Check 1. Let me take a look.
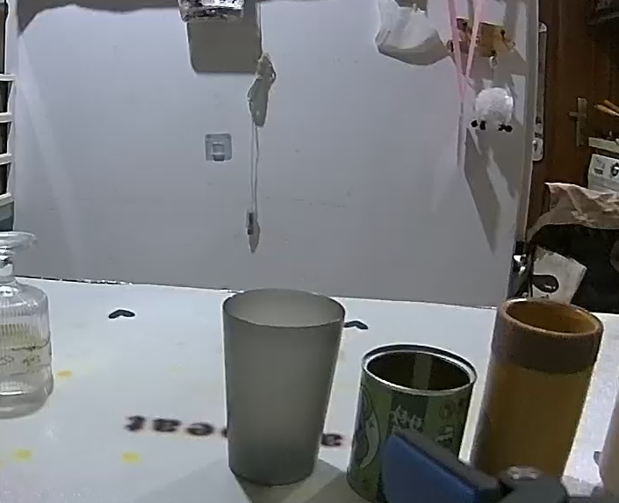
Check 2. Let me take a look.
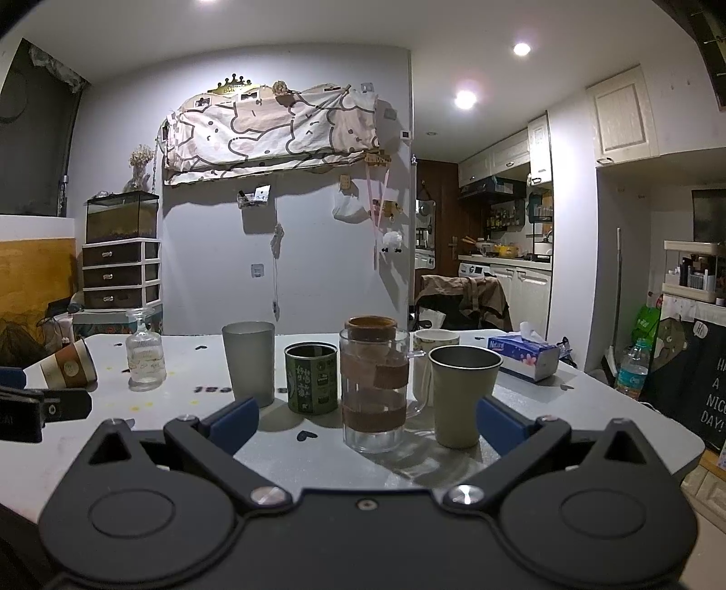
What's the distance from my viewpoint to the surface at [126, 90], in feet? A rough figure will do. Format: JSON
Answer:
{"result_ft": 4}
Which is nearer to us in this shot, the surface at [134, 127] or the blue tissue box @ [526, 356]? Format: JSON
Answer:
{"result": "blue tissue box @ [526, 356]"}
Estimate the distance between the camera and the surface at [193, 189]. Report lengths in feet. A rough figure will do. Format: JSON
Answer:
{"result_ft": 4}
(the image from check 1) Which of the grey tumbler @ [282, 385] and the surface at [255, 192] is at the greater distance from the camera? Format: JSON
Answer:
{"result": "surface at [255, 192]"}
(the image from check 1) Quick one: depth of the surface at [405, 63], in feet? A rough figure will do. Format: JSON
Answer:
{"result_ft": 4}
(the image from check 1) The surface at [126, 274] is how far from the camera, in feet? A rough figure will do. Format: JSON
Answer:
{"result_ft": 5}
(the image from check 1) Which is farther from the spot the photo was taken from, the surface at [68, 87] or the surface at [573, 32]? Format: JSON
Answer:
{"result": "surface at [573, 32]"}
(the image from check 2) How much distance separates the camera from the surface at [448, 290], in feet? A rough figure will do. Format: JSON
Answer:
{"result_ft": 5}
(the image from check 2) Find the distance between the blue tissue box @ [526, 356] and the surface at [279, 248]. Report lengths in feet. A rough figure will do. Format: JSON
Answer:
{"result_ft": 4}
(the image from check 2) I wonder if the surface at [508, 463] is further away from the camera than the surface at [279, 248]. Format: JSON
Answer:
{"result": false}
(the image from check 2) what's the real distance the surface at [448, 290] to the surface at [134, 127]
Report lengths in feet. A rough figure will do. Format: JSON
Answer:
{"result_ft": 6}
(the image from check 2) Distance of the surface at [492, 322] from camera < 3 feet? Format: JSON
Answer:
{"result": false}
